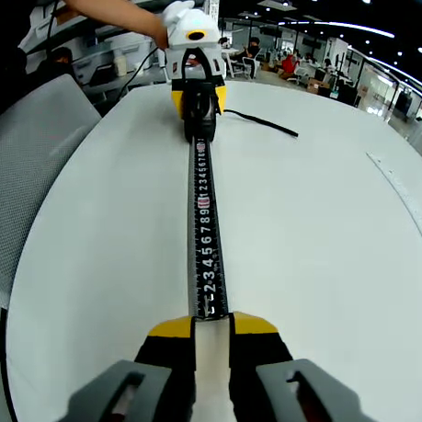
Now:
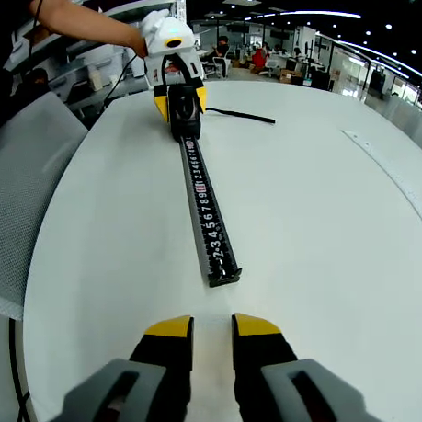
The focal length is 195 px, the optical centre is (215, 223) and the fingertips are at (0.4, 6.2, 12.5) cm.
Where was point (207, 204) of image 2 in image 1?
[207, 217]
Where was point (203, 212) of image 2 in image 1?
[201, 224]
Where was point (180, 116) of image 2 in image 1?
[194, 114]
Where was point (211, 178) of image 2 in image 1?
[217, 190]
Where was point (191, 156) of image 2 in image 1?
[200, 162]
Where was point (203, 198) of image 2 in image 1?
[204, 211]
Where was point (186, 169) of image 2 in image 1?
[191, 175]
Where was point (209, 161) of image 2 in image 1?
[218, 168]
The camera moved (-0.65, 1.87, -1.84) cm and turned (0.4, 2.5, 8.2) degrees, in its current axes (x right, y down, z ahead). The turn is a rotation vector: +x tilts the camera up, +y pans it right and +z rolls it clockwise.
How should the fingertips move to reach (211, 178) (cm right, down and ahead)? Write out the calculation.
In image 1: (217, 190)
Lens distortion: small
Corrected for the turn = (217, 190) rotated by (-0.4, -2.5, -8.2) degrees = (204, 192)
Disparity in y = 192 − 178 = 14 px
Pixels from centre = 192 − 223 = -31 px
Depth = (focal length × move down − pixels from centre × move ahead) / disparity = (195 × 1.87 − (-31) × (-1.84)) / 14 = (364.65 − 57.04) / 14 = 307.61 / 14 = 22.0 cm
Right of the camera = (x − centre x) × depth / focal length = (211 − 215) × 22.0 / 195 = -0.5 cm
Down from the camera = (y − centre y) × depth / focal length = (178 − 223) × 22.0 / 195 = -5.1 cm
Offset = (right, down, depth) − fingertips = (-0.5, -5.1, 22.0) − (0.4, 6.2, 12.5) = (-0.9, -11.3, 9.5) cm
Between the fingers? no
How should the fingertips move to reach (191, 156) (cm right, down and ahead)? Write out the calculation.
In image 1: (200, 162)
Lens distortion: too large to triangulate
Depth by eye ≈ 23.9 cm
Right of the camera ≈ -3.1 cm
Down from the camera ≈ -8.6 cm
Offset = (right, down, depth) − fingertips = (-3.1, -8.6, 23.9) − (0.4, 6.2, 12.5) = (-3.5, -14.8, 11.4) cm
Between the fingers? no
